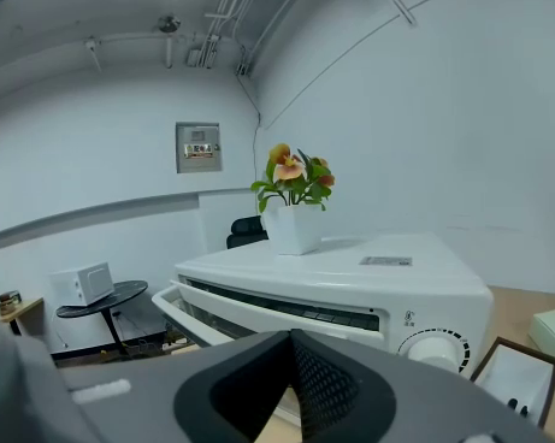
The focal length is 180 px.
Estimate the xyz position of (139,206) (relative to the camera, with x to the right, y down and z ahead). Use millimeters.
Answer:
(-1327, -171, 1554)

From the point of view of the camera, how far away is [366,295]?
112mm

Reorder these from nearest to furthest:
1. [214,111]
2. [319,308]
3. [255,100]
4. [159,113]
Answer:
[319,308] → [159,113] → [214,111] → [255,100]

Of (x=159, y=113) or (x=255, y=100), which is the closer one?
(x=159, y=113)

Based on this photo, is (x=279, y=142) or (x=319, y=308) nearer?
(x=319, y=308)

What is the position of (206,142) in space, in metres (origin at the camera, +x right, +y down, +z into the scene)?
(-0.736, -0.822, 1.799)

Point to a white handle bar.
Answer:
(175, 308)

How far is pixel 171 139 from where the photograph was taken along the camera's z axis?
1635 millimetres

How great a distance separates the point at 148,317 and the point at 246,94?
2.665 meters

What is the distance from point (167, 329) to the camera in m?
1.416

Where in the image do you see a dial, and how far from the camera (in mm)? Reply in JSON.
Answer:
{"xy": [435, 349], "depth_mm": 74}

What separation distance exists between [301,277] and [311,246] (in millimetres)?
92

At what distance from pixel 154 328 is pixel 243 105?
2.613 m

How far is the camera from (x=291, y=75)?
1.407 metres

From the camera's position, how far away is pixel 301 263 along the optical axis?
0.205m

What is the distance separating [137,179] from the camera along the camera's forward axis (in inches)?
58.67

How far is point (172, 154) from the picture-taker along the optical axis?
1.642 m

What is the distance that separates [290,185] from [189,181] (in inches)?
68.84

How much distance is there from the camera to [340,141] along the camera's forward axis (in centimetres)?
108.4
